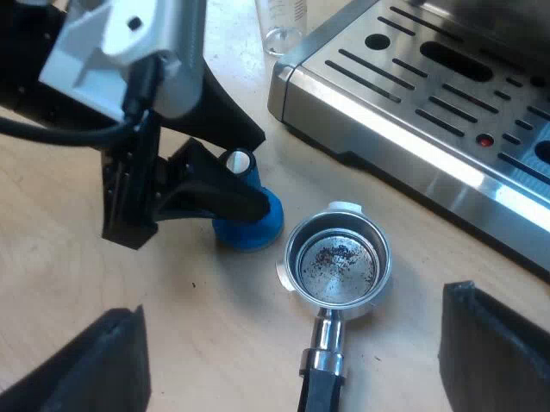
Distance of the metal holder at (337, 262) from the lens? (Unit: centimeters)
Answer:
30.8 cm.
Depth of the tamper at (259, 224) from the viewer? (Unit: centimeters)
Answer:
36.1 cm.
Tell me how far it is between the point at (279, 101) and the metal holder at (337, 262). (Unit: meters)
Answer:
0.154 m.
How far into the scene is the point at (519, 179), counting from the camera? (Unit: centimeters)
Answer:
31.9 cm.
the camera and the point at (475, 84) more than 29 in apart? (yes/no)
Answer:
No.
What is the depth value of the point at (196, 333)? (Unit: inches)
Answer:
13.4 in.
